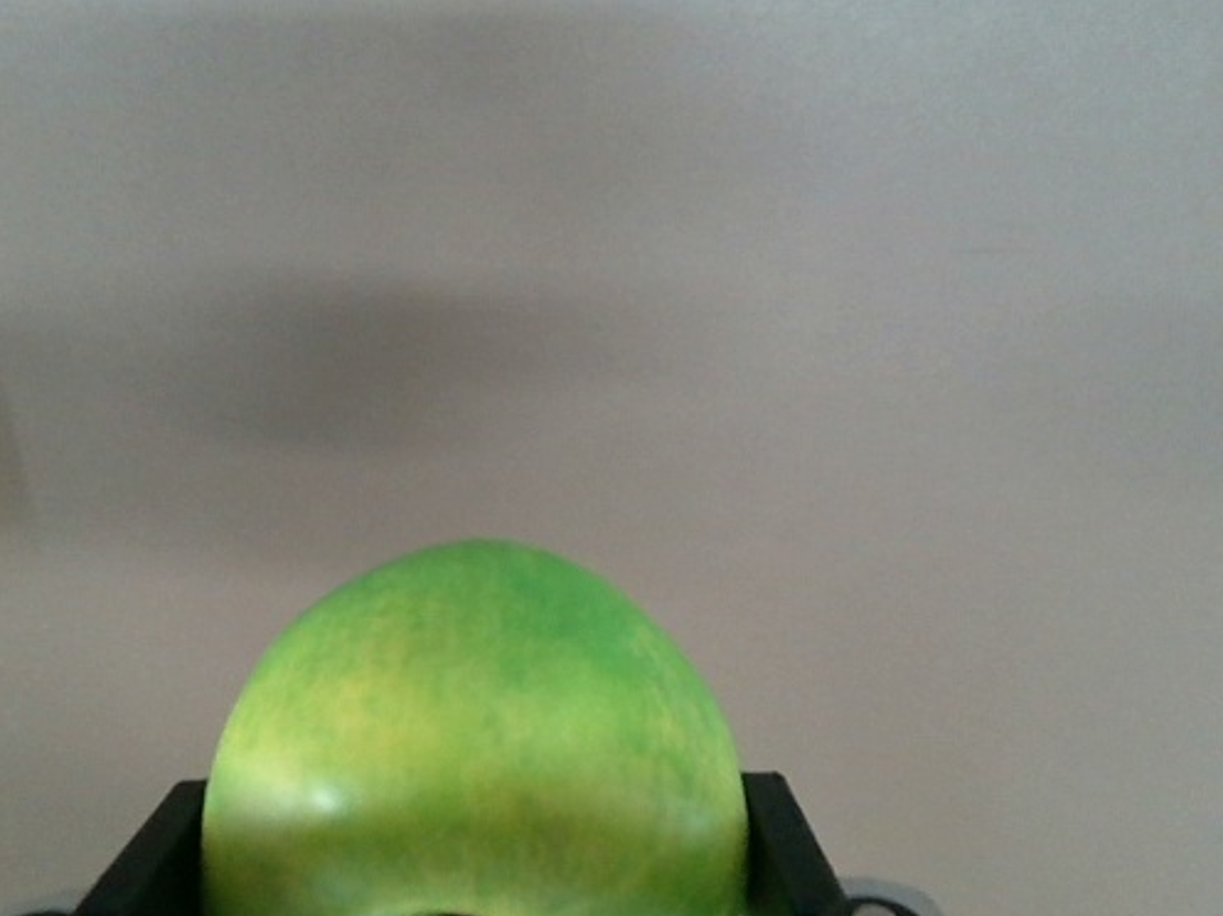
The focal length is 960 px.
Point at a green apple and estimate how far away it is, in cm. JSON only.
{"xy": [476, 838], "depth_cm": 11.3}
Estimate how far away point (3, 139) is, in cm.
40.1
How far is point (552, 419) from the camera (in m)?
0.434
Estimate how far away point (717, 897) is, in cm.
12.6
